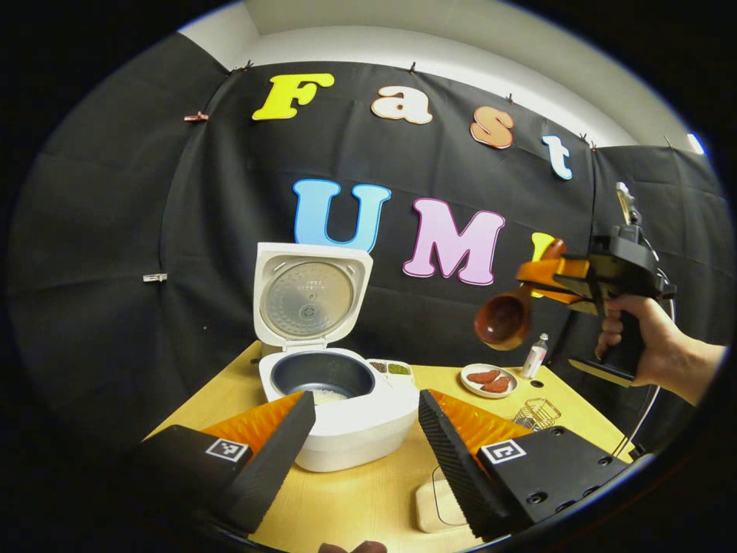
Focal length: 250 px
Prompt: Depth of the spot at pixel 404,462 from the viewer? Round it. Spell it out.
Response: thirteen inches

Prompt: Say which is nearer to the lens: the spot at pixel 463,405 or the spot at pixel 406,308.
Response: the spot at pixel 463,405

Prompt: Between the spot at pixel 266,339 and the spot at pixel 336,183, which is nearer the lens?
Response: the spot at pixel 266,339

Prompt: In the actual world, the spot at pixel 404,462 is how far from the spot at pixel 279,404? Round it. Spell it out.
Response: sixteen inches

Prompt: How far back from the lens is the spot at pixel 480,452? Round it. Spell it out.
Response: three inches

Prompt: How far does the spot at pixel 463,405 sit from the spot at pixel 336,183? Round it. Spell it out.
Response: thirty-two inches

